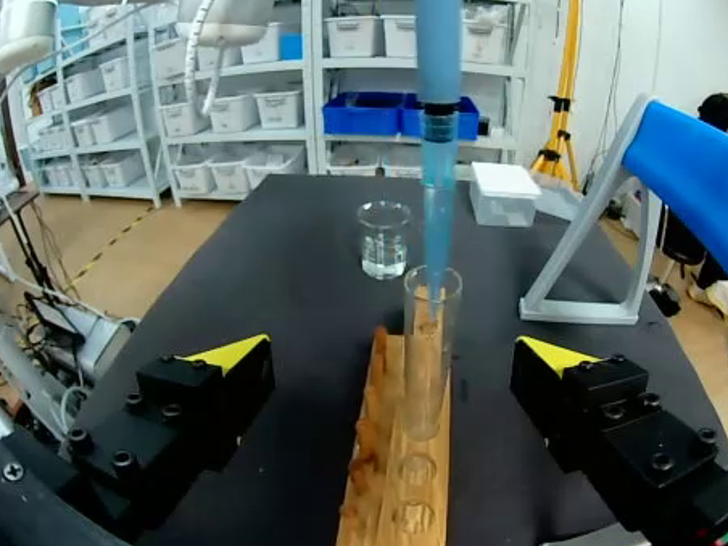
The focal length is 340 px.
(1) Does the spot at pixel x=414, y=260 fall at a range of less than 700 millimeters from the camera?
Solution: Yes
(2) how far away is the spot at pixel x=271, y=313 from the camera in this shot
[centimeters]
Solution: Approx. 39.9 centimeters
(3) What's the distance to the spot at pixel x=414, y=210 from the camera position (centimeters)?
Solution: Approx. 59.0 centimeters
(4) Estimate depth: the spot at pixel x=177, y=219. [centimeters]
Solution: Approx. 213.7 centimeters
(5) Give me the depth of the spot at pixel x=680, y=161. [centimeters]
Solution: Approx. 14.9 centimeters
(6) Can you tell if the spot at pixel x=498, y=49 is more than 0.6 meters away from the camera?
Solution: Yes
